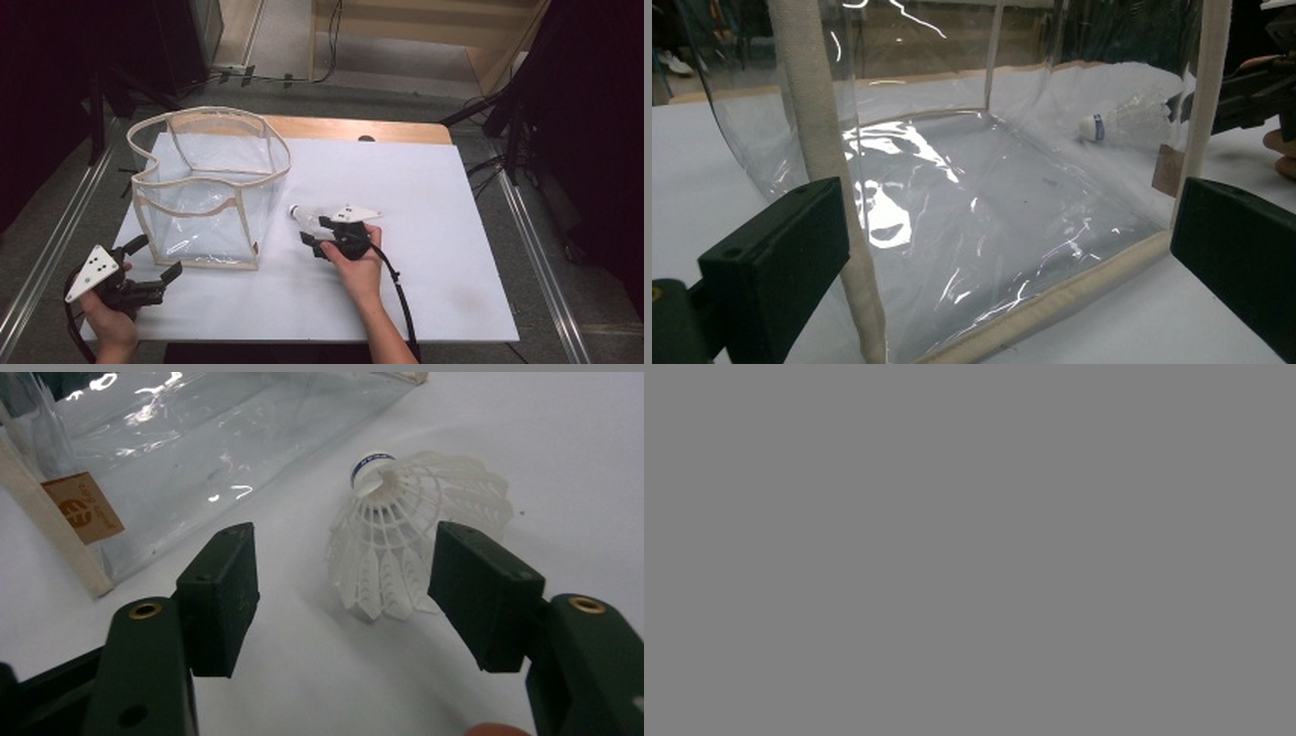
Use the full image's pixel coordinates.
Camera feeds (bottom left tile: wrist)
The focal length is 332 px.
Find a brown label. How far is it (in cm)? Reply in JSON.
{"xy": [82, 509], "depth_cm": 14.1}
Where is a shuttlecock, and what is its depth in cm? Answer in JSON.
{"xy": [414, 535], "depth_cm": 15.0}
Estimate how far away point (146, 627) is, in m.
0.064
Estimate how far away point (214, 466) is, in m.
0.216
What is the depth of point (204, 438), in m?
0.242
